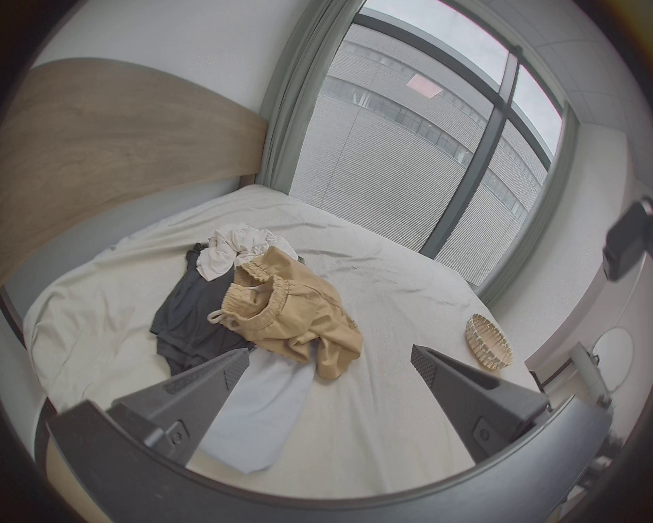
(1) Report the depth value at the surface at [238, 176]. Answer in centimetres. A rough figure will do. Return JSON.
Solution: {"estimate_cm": 102}
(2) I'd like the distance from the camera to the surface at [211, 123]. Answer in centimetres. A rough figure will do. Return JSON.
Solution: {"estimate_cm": 54}
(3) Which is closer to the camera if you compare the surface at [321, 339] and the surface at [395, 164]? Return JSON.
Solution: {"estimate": "surface at [321, 339]"}
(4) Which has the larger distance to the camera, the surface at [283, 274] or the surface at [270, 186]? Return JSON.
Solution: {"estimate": "surface at [270, 186]"}
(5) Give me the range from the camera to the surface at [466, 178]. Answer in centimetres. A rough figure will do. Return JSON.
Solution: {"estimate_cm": 119}
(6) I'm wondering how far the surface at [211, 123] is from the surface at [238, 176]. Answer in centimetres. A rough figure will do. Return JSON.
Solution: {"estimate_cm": 49}
